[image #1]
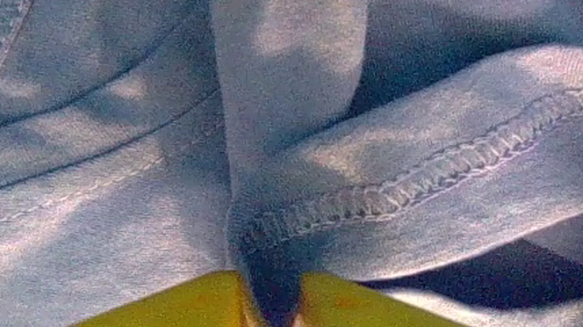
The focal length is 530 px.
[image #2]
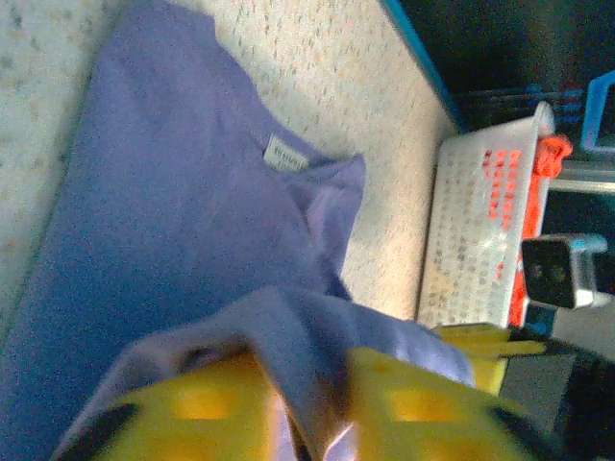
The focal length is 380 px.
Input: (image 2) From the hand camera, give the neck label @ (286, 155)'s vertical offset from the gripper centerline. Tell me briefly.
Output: Approximately 1.0 cm up.
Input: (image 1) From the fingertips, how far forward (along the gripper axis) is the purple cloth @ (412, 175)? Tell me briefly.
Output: 1.1 cm in the pointing direction.
